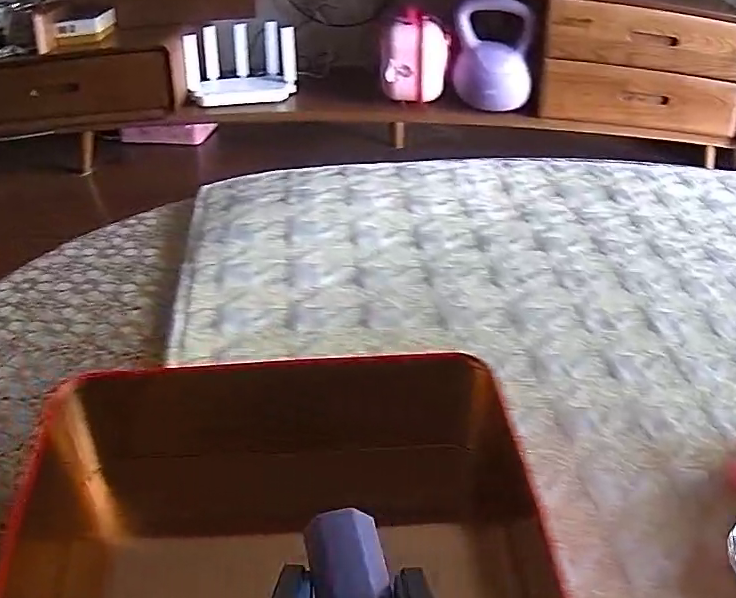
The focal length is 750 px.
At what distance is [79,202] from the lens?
168.7cm

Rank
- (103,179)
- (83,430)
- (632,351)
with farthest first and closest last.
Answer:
(103,179) > (632,351) > (83,430)

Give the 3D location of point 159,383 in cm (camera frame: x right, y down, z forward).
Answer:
(-8.6, 3.4, 30.1)

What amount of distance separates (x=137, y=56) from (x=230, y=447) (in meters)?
1.512

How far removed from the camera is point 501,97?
1.646 m

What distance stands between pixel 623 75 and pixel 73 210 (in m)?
1.295

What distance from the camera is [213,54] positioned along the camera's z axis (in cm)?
176.1

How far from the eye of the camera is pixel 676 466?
0.338 meters

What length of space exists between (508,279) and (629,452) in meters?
0.160

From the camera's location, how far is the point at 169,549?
29.4cm

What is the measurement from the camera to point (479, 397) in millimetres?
307

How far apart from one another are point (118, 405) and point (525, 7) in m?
1.521

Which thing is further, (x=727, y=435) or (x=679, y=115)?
(x=679, y=115)

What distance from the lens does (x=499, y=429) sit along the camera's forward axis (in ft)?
0.941

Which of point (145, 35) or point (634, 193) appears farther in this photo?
point (145, 35)

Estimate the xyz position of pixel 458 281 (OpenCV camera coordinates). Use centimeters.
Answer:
(5.7, -1.2, 47.3)

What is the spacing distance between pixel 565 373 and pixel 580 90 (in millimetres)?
1385

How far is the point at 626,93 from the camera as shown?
5.304 feet

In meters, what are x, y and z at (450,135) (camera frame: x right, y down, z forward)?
(0.202, -0.406, 1.820)

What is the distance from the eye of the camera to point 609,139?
1.716 meters

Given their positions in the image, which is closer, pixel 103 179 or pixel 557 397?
pixel 557 397

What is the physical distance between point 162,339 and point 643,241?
34.3 cm

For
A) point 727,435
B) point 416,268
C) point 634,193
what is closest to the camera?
point 727,435
